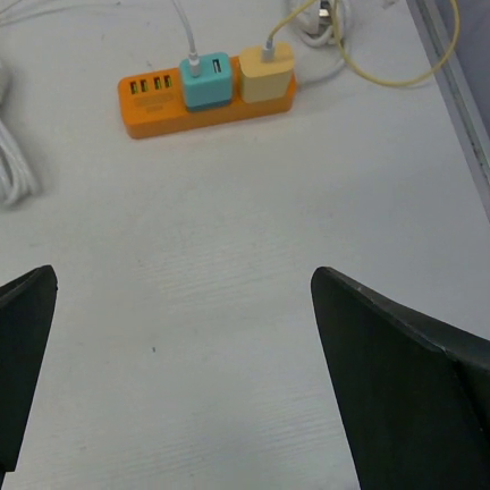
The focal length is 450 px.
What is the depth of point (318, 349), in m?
0.37
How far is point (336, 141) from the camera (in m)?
0.41
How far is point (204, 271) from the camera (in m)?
0.39
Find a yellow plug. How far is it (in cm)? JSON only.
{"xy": [267, 73], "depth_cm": 34.9}
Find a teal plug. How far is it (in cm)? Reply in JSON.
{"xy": [205, 79], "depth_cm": 35.0}
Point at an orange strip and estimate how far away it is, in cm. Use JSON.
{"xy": [155, 104], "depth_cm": 39.4}
